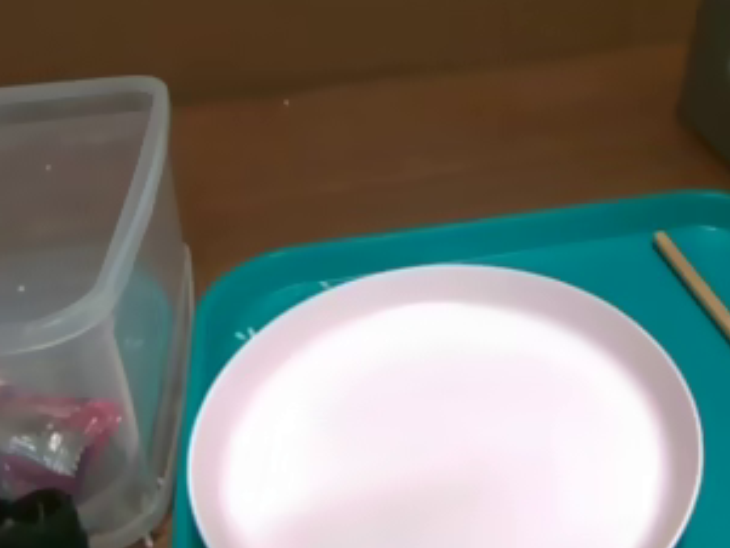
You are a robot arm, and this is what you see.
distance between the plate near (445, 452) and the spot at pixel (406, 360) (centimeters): 5.2
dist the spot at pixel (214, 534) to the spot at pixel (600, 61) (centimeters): 48.1
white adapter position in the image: Not in frame
